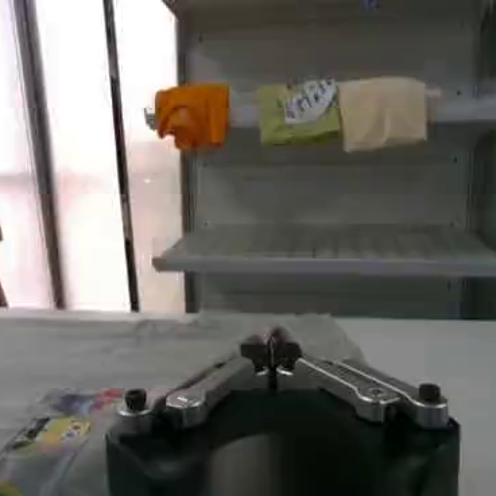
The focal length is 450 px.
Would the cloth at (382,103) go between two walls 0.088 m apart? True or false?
false
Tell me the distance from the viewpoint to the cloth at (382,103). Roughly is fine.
about 1.02 m
